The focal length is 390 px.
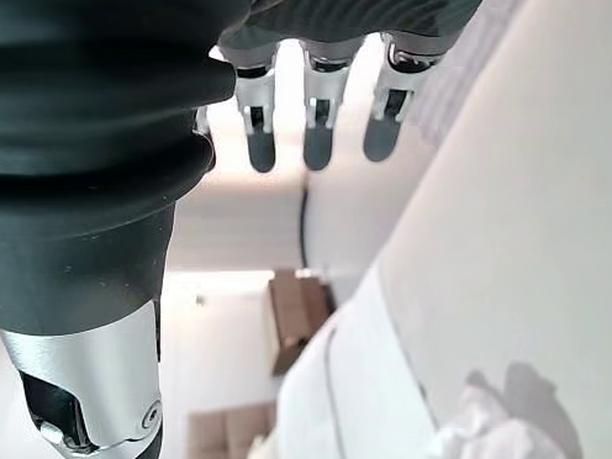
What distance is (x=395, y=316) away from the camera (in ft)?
2.116

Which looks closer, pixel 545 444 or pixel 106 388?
pixel 106 388

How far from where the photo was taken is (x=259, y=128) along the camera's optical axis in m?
0.173

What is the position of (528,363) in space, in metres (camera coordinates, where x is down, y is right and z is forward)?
(0.136, 0.222, 0.411)

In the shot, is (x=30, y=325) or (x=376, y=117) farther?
(x=376, y=117)

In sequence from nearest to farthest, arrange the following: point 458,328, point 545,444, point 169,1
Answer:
point 169,1 → point 545,444 → point 458,328

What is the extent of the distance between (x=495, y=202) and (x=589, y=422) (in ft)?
0.781

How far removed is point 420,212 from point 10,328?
0.612m

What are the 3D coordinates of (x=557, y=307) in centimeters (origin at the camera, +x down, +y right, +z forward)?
(7.6, 23.7, 39.7)

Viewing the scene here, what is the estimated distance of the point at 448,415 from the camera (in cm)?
50.3

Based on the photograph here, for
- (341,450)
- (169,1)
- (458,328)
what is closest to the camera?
(169,1)

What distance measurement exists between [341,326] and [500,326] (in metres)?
0.455

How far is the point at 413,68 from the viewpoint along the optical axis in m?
0.149

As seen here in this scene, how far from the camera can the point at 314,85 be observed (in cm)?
17.1

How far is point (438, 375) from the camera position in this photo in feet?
1.729

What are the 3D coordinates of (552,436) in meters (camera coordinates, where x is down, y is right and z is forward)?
(0.194, 0.229, 0.379)

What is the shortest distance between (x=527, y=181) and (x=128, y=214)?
1.571 feet

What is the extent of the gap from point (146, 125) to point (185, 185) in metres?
0.011

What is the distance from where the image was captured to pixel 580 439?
35.4 centimetres

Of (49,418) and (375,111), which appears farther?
(375,111)

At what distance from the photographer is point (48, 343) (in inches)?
2.28

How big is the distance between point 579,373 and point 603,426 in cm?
4.5

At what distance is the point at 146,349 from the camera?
0.070m
